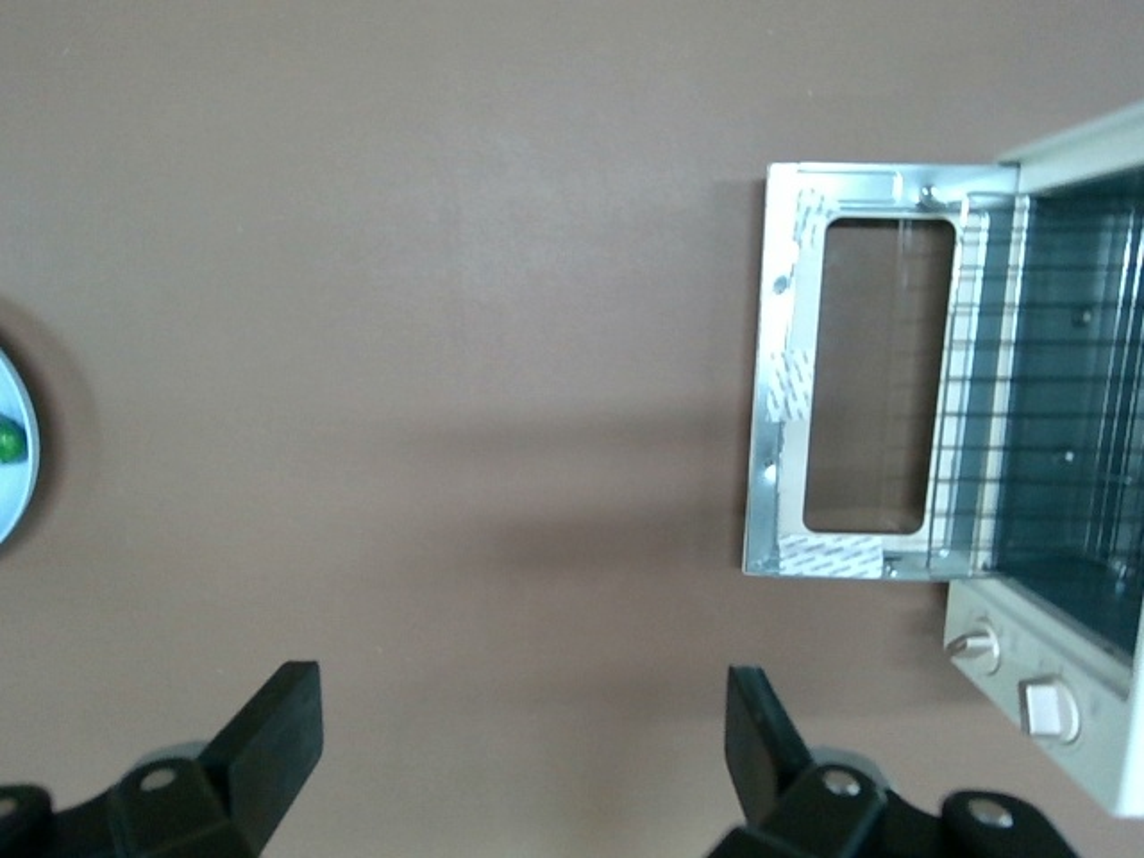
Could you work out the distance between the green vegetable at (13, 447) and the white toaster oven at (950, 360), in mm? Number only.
676
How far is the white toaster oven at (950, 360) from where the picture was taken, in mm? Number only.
473
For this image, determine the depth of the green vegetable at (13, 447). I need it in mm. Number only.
502
